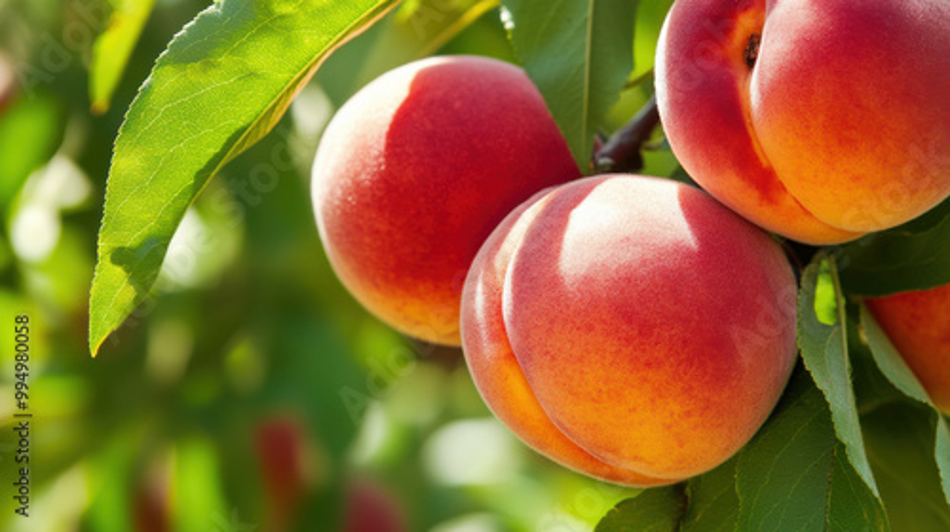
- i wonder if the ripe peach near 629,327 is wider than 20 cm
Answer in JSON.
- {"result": false}
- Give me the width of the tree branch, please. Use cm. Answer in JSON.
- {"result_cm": 0.9}
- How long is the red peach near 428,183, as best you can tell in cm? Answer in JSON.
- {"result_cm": 6.7}
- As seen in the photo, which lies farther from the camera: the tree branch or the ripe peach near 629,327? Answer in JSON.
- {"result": "tree branch"}
